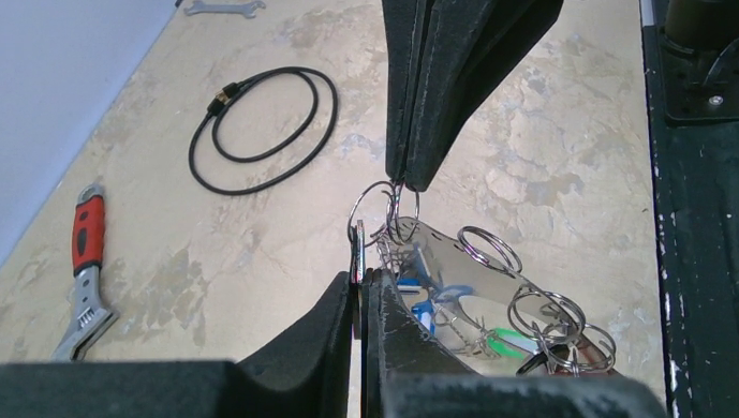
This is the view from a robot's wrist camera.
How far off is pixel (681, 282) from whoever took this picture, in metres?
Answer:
It's 0.310 m away.
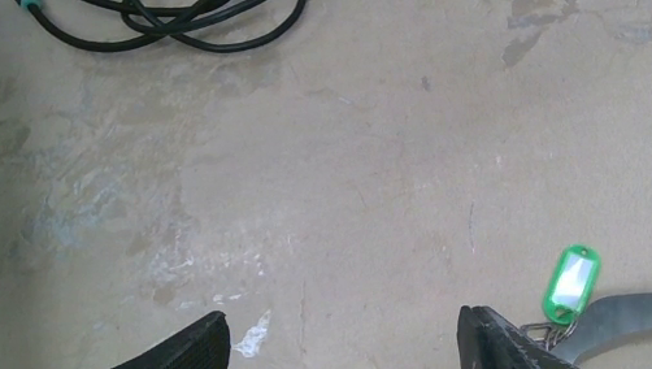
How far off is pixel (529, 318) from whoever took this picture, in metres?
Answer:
It's 0.301 m away.
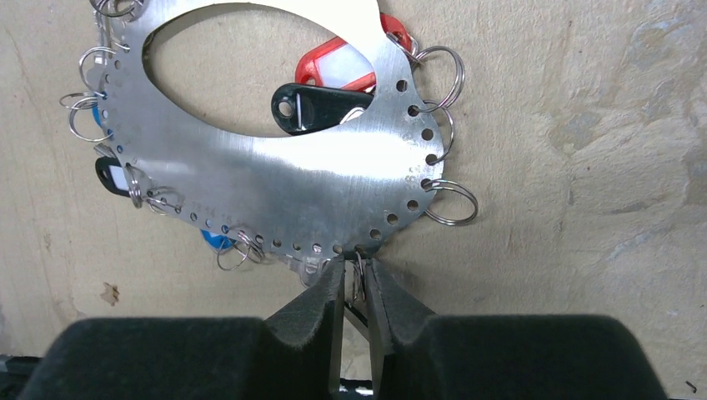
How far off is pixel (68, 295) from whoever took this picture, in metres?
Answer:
It's 0.249 m away.
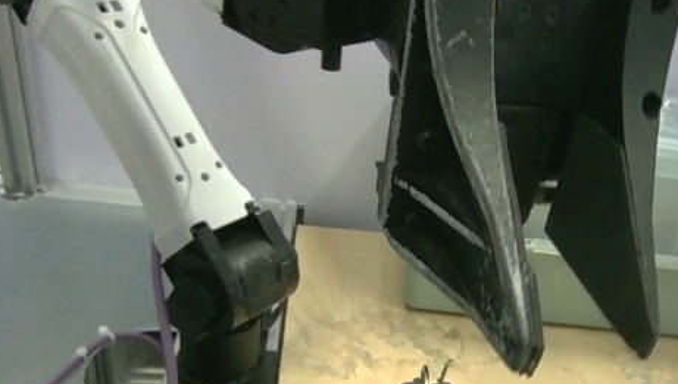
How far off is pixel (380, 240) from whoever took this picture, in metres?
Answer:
It's 0.762 m away.
